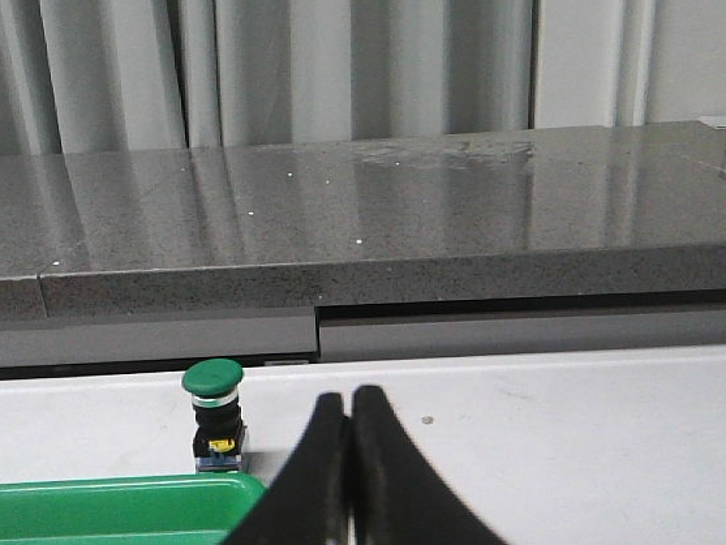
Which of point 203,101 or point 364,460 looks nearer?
point 364,460

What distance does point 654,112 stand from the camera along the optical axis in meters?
1.110

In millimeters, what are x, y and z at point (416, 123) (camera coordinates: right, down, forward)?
(94, -262, 1127)

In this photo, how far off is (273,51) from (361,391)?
1.062 meters

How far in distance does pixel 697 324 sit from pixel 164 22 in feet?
2.920

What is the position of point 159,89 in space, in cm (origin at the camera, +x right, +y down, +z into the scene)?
(-33.8, -30.5, 105.9)

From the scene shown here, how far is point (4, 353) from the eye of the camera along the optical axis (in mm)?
565

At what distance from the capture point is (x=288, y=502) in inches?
3.06

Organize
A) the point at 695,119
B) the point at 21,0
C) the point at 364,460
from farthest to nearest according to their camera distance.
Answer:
the point at 695,119
the point at 21,0
the point at 364,460

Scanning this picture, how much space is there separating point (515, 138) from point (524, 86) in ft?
0.426

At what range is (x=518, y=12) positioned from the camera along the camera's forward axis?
3.459 ft

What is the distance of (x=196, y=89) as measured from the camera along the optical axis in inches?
41.95

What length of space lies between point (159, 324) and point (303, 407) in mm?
152

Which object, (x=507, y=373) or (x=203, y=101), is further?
(x=203, y=101)

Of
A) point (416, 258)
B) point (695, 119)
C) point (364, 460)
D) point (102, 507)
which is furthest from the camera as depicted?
point (695, 119)

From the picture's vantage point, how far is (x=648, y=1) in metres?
1.032

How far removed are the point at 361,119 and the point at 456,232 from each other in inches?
22.78

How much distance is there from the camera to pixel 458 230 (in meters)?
0.590

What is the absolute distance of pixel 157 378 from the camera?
557 mm

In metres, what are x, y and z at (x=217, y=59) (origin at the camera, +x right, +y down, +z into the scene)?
(-0.241, -0.352, 1.053)

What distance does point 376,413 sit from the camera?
10.1 centimetres
